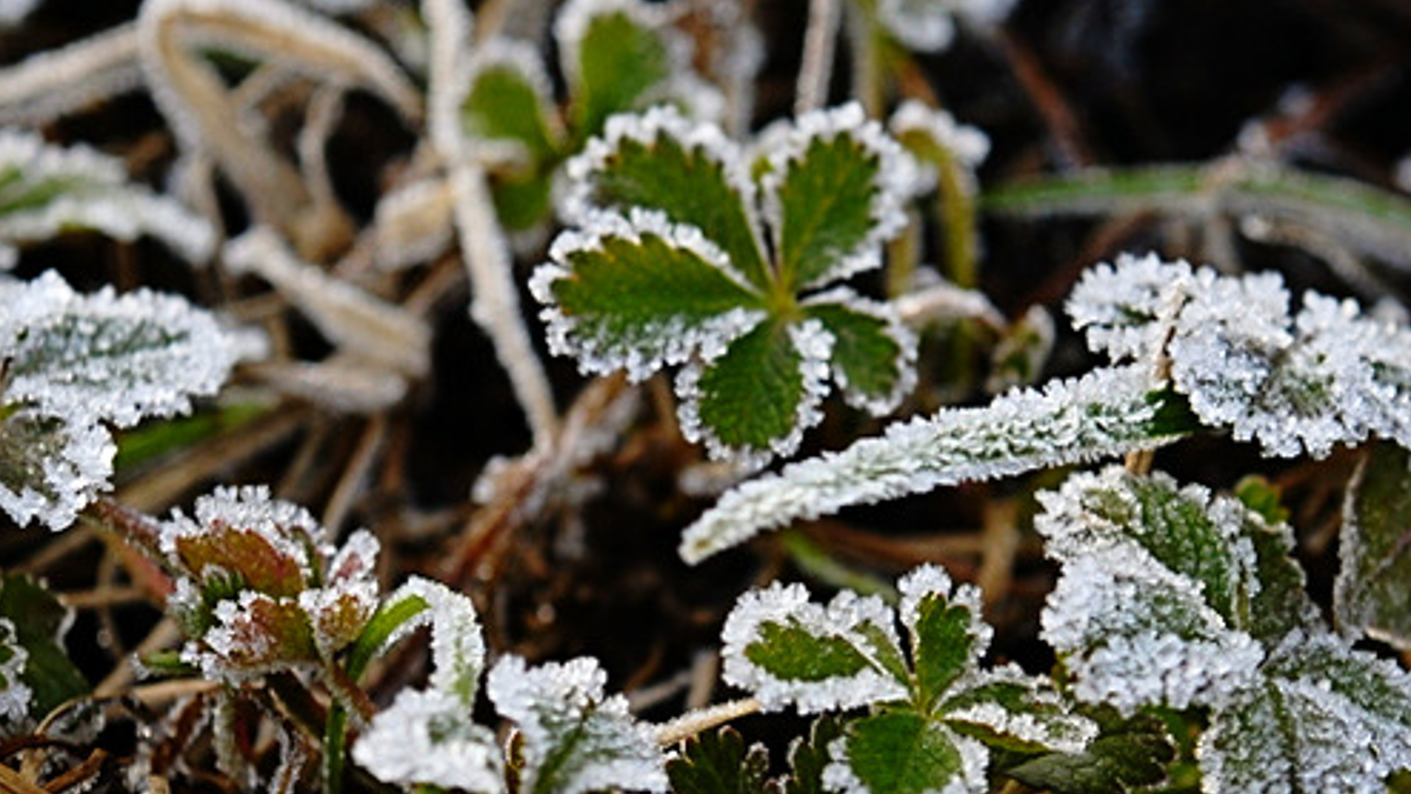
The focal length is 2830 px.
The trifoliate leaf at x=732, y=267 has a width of 0.02m.
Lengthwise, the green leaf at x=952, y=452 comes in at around 0.03m.
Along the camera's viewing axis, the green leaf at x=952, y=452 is 0.17m out.
